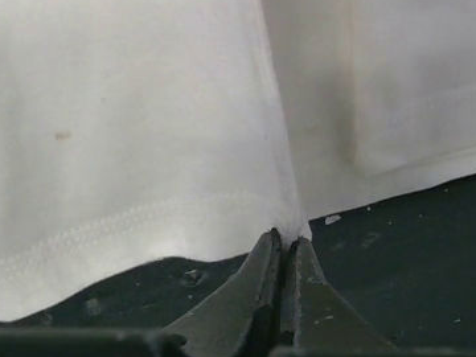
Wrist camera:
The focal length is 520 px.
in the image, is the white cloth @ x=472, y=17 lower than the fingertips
no

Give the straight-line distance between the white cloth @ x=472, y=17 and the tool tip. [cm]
8.7

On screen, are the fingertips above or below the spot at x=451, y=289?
above

